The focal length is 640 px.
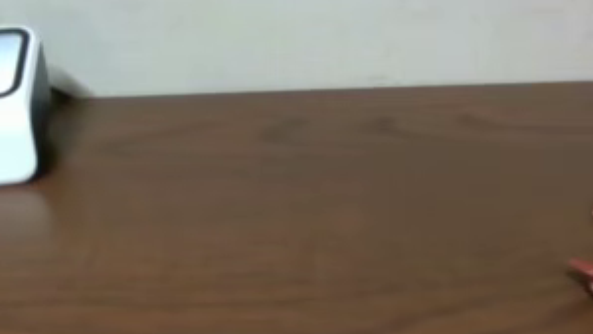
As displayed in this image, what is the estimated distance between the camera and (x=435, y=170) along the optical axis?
19.21 inches

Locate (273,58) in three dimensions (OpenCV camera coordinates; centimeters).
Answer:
(-2.2, -9.8, 59.2)

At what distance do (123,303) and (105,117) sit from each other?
25.7cm

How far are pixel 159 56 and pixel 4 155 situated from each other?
0.608 ft

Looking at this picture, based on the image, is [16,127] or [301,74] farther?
[301,74]

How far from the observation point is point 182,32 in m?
0.577

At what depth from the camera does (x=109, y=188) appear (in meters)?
0.467

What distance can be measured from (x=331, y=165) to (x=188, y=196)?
0.112m

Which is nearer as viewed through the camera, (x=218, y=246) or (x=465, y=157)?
(x=218, y=246)

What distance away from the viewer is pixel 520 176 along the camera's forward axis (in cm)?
47.8

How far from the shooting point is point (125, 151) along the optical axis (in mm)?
516

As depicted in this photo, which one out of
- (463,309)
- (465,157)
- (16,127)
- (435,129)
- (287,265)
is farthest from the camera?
(435,129)

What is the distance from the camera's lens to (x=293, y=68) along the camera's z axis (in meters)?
0.598

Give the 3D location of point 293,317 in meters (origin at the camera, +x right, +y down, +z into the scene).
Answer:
(-0.002, 0.083, 0.350)

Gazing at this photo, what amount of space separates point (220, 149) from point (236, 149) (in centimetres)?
1.3

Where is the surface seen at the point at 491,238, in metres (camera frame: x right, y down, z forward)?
(0.122, 0.046, 0.414)

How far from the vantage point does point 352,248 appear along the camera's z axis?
405mm

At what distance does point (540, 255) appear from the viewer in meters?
0.400

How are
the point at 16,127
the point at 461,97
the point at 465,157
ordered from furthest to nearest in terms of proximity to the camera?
the point at 461,97 → the point at 465,157 → the point at 16,127

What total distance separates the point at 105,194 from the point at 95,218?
0.030m

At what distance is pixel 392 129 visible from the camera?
0.546 meters

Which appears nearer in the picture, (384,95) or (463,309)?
(463,309)

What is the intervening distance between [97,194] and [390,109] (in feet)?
0.868
